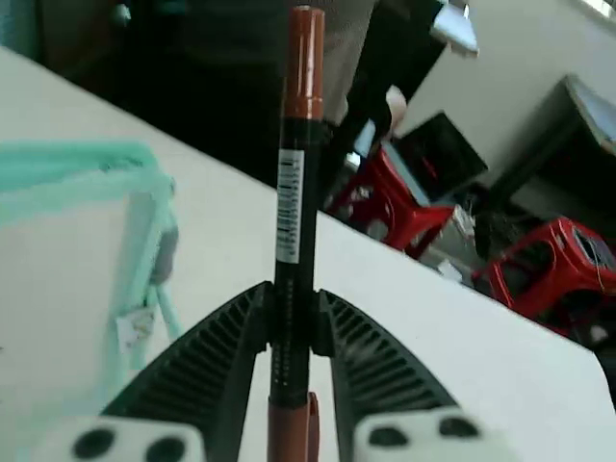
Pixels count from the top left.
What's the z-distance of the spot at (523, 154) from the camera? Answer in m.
Approx. 2.400 m
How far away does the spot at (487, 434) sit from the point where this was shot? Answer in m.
Approx. 0.074 m
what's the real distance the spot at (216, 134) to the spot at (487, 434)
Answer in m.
Approx. 0.801 m
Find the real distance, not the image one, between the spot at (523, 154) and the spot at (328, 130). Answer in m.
Approx. 1.908 m
